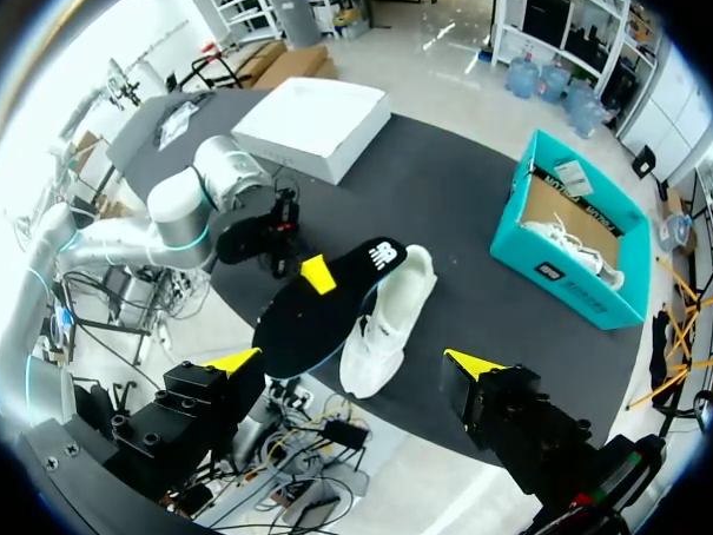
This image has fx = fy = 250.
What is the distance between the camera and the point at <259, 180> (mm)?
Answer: 334 millimetres.
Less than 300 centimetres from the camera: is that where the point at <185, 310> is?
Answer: Yes.
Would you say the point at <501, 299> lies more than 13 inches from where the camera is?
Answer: Yes.
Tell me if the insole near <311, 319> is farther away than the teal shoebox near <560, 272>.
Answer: No.
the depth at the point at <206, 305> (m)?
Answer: 1.426 metres.
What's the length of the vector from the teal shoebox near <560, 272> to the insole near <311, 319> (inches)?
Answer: 17.5 inches.
